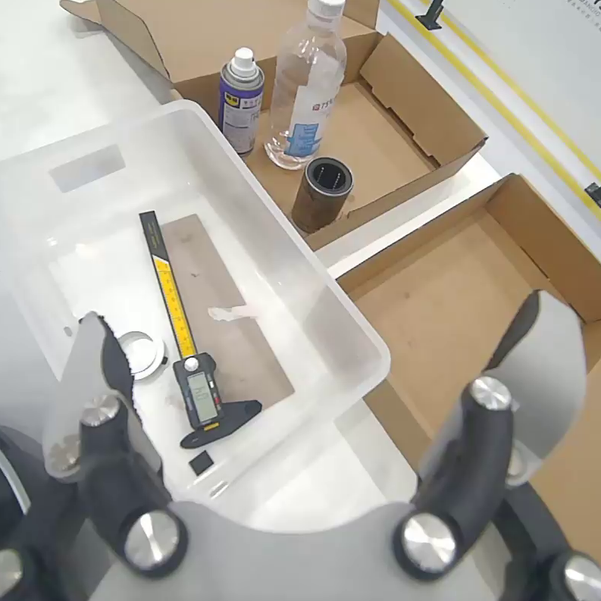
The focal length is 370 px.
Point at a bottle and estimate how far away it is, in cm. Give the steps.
Position in the image: (310, 71)
Endpoints: (275, 71), (341, 82)
Span in the image = √((341 − 275)² + (82 − 71)²) = 67 px
Physical span ≈ 6.4 cm
Depth = focal length × physical span / span in the image = 370 × 6.4 / 67 = 35.3 cm
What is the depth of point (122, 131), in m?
0.309
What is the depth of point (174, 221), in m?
0.379
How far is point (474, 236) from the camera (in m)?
0.469
